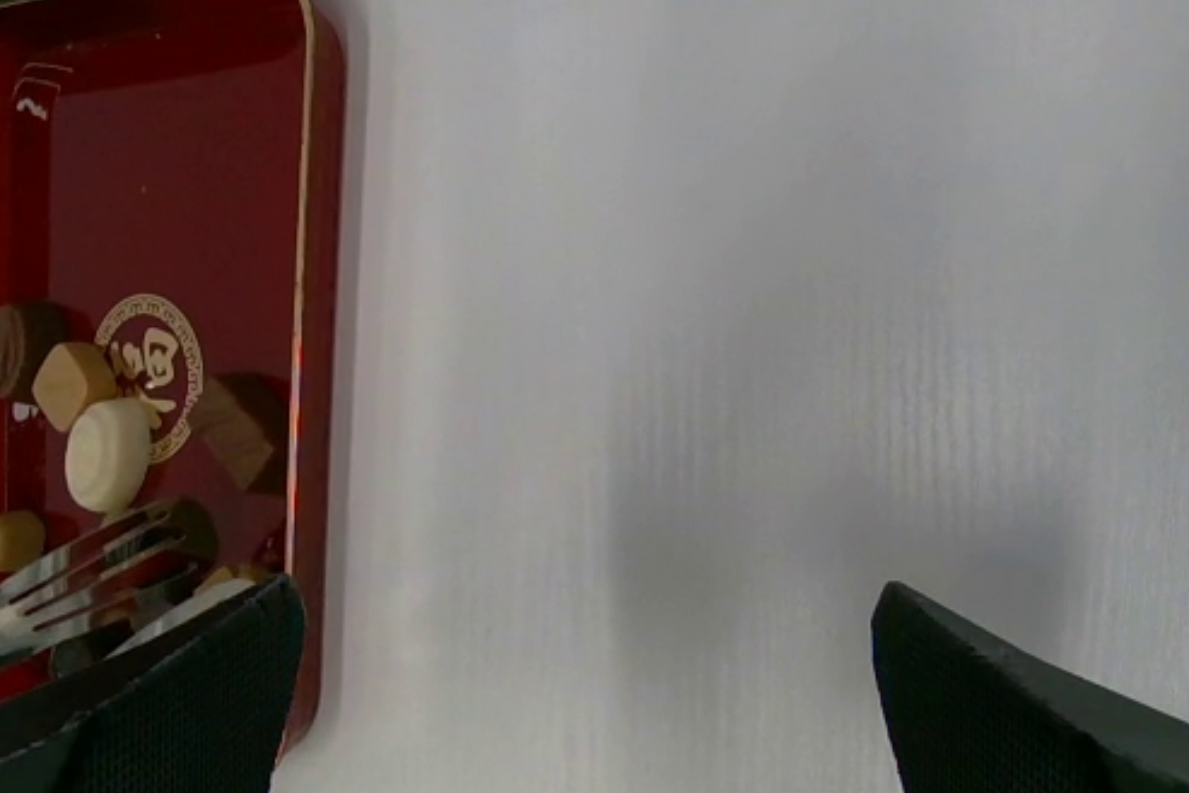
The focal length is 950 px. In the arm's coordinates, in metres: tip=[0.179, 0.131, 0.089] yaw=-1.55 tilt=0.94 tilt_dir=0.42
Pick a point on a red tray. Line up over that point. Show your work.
Red tray: at (145, 124)
Going straight down, the gripper lands at: (749, 558)
Error right in the picture ≈ -0.199 m
Error up in the picture ≈ 0.129 m
Picture right, in the arm's axes = (cos(yaw), sin(yaw)) = (cos(-1.55), sin(-1.55)) = (0.021, -1.000)
Picture up, in the arm's axes = (-sin(yaw), cos(yaw)) = (1.000, 0.021)
Move = error right × picture right + error up × picture up = -0.199 × (0.021, -1.000) + 0.129 × (1.000, 0.021) = (0.125, 0.202) m
Goal = tip + move = (0.179, 0.131) + (0.125, 0.202) = (0.304, 0.333) m
Length of the move = √(0.125² + 0.202²) = 0.238 m
Lined up to begin with (within 0.02 m)? 0.238 ≥ 0.02, so no
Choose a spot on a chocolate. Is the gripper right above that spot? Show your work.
Chocolate: at (27, 329)
Going straight down, the gripper lands at: (749, 558)
Error right in the picture ≈ -0.244 m
Error up in the picture ≈ 0.065 m
Picture right, in the arm's axes = (cos(yaw), sin(yaw)) = (cos(-1.55), sin(-1.55)) = (0.021, -1.000)
Picture up, in the arm's axes = (-sin(yaw), cos(yaw)) = (1.000, 0.021)
Move = error right × picture right + error up × picture up = -0.244 × (0.021, -1.000) + 0.065 × (1.000, 0.021) = (0.060, 0.245) m
Goal = tip + move = (0.179, 0.131) + (0.060, 0.245) = (0.239, 0.376) m
Length of the move = √(0.060² + 0.245²) = 0.252 m
Lined up (within 0.02 m)? 0.252 ≥ 0.02, so no
